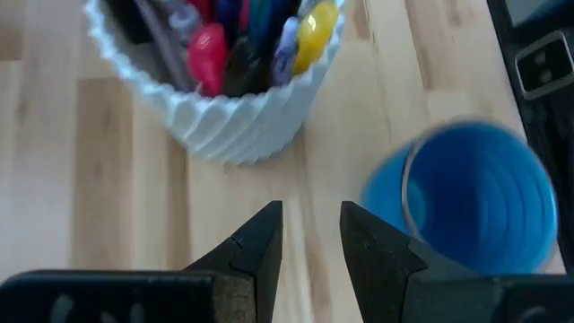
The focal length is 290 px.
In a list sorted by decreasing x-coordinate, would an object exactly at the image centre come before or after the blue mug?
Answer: after
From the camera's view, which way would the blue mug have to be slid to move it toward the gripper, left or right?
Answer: left
